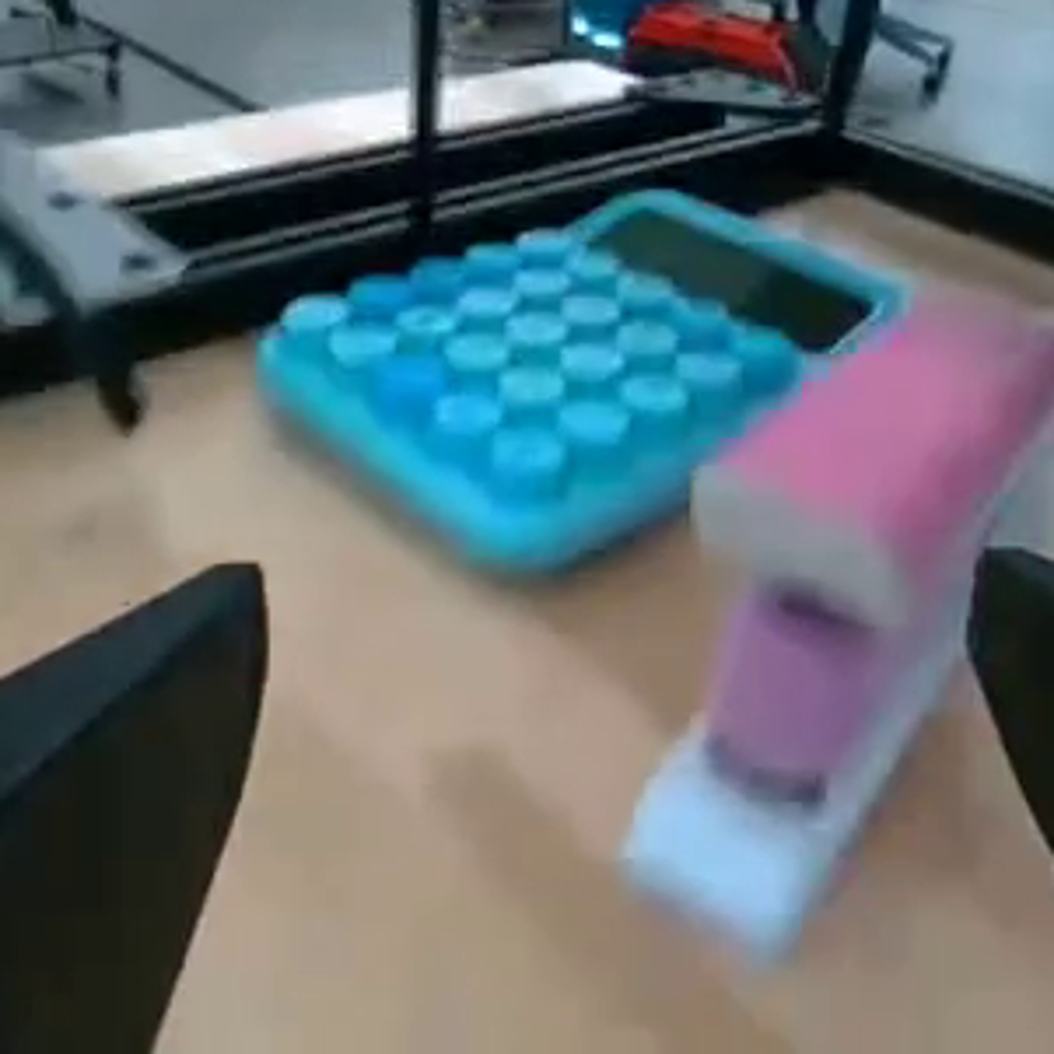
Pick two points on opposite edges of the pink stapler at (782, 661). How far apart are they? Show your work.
Actual span ≈ 11.7 cm
Endpoints: (669, 898), (956, 301)
Span in pixels = √((956 - 669)² + (898 - 301)²) = 662 px
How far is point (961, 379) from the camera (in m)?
0.18
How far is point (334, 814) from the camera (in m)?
0.18
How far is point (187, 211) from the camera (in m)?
0.36
